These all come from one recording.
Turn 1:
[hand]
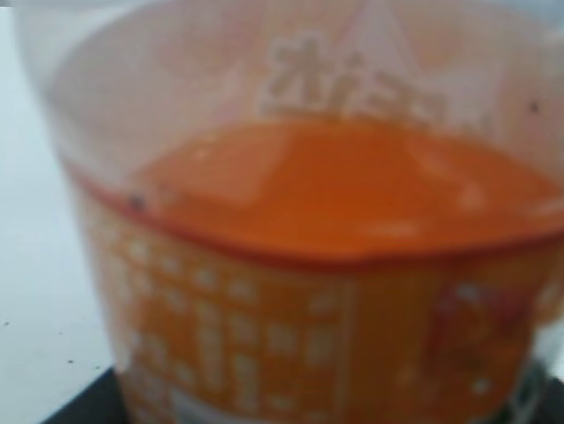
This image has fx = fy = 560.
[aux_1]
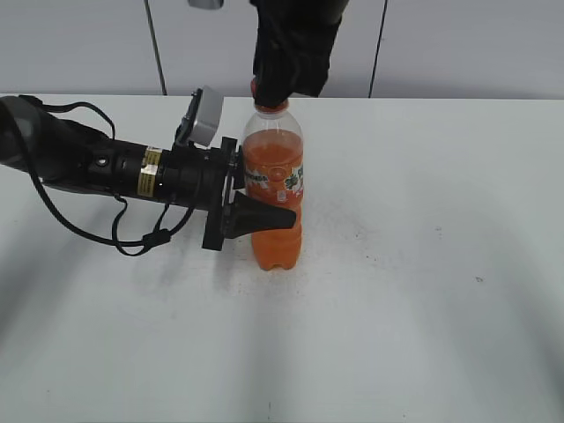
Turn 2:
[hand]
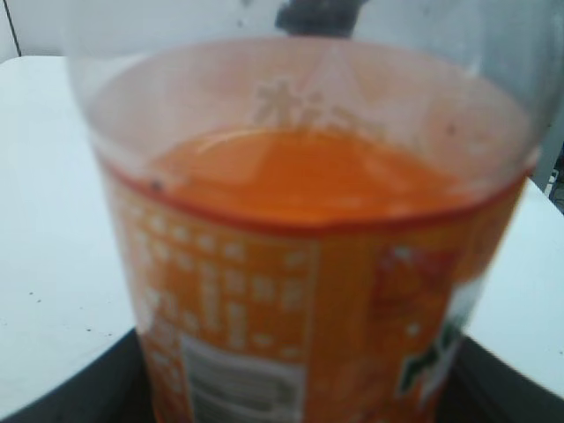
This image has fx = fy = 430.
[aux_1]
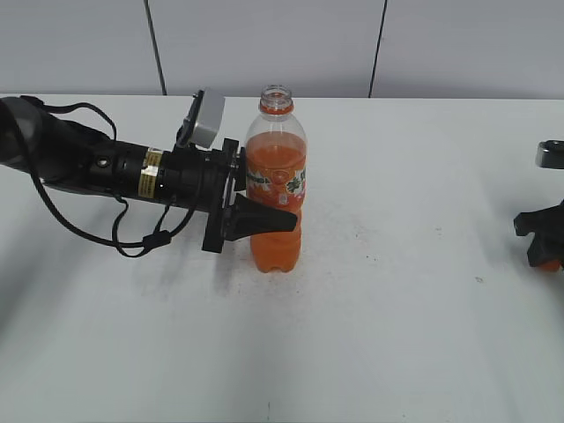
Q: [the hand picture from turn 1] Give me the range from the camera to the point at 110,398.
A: 9.0 cm
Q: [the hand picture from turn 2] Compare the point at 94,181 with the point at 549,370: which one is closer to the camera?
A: The point at 549,370
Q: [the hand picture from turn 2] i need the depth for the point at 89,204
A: 31.6 cm
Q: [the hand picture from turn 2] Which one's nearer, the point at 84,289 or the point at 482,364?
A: The point at 482,364
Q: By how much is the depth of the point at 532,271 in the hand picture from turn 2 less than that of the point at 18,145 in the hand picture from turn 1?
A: 9.7 cm
